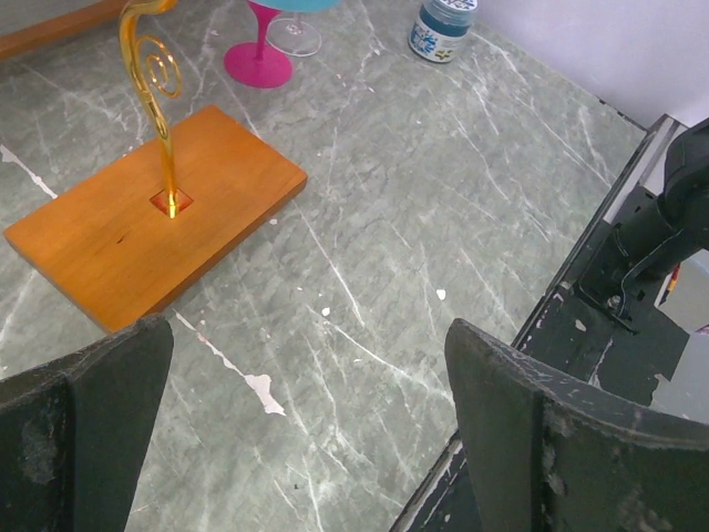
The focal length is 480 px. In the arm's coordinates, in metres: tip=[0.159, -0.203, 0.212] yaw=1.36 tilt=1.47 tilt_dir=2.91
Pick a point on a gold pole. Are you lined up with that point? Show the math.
Gold pole: pixel (126, 21)
Where the gripper would land if it went straight down: (249, 458)
Offset right in the image ≈ -0.103 m
Offset up in the image ≈ 0.193 m
Image right, in the arm's axes = (cos(yaw), sin(yaw)) = (cos(1.36), sin(1.36)) = (0.209, 0.978)
Image up, in the arm's axes = (-sin(yaw), cos(yaw)) = (-0.978, 0.209)
Move = offset right × image right + offset up × image up = -0.103 × (0.209, 0.978) + 0.193 × (-0.978, 0.209) = (-0.210, -0.060) m
Target = tip + move = (0.159, -0.203) + (-0.210, -0.060) = (-0.051, -0.263) m
Length of the move = √((-0.210)² + (-0.060)²) = 0.218 m
Lined up (within 0.02 m)? 0.218 ≥ 0.02, so no
